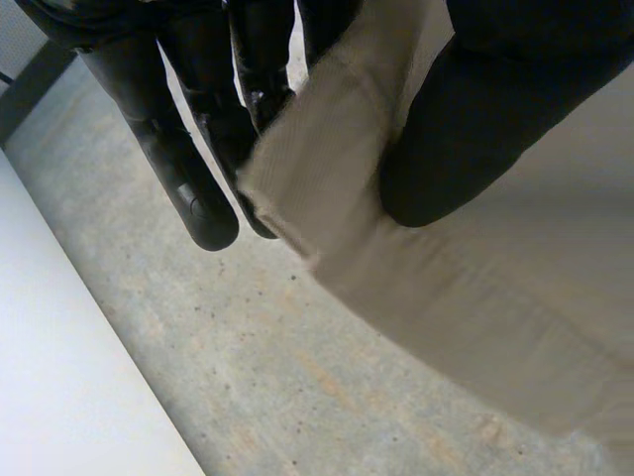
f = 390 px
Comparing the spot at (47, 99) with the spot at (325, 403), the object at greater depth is the spot at (47, 99).
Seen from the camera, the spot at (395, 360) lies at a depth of 50.9cm.
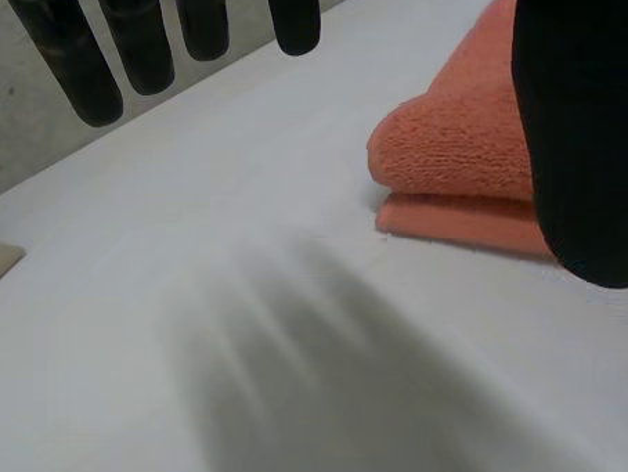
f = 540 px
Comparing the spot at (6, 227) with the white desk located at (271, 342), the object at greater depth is the spot at (6, 227).
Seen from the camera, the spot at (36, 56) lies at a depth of 63.5cm.
